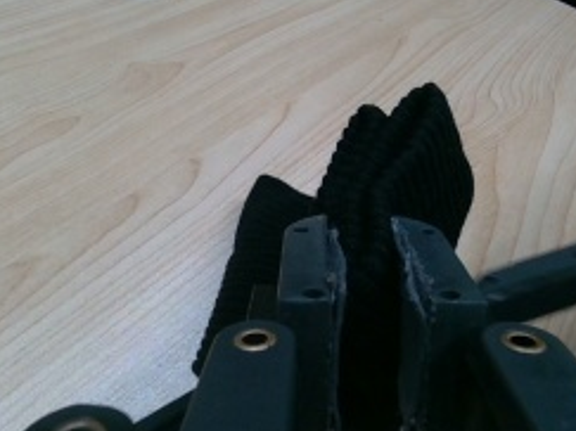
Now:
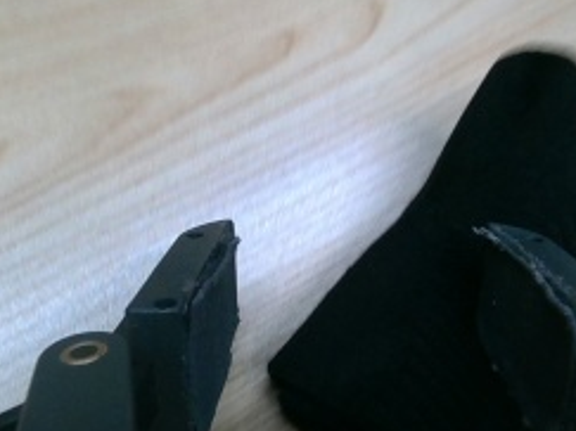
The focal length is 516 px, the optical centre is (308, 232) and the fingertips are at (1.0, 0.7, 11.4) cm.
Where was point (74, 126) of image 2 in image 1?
out of view
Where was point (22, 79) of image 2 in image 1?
out of view
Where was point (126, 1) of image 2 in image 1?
[12, 199]
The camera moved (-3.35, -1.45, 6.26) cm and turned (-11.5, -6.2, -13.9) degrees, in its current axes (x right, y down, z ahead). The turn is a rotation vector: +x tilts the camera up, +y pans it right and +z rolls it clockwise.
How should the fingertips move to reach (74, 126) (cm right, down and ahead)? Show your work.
Match in image 1: out of view, so can't triangulate
Estimated depth ≈ 12.5 cm
Right of the camera = (x - centre x) × depth / focal length = (74 - 308) × 12.5 / 516 = -5.7 cm
Down from the camera = (y - centre y) × depth / focal length = (126 - 232) × 12.5 / 516 = -2.6 cm
Offset = (right, down, depth) - fingertips = (-5.7, -2.6, 12.5) - (1.0, 0.7, 11.4) = (-6.7, -3.3, 1.1) cm
If I closed now, would that point be between the fingertips? no
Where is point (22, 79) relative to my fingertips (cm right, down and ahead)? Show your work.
Match in image 1: out of view, so can't triangulate
Estimated depth ≈ 12.8 cm
Right of the camera = (x - centre x) × depth / focal length = (22 - 308) × 12.8 / 516 = -7.1 cm
Down from the camera = (y - centre y) × depth / focal length = (79 - 232) × 12.8 / 516 = -3.8 cm
Offset = (right, down, depth) - fingertips = (-7.1, -3.8, 12.8) - (1.0, 0.7, 11.4) = (-8.1, -4.5, 1.4) cm
If I closed now, would that point be between the fingertips? no
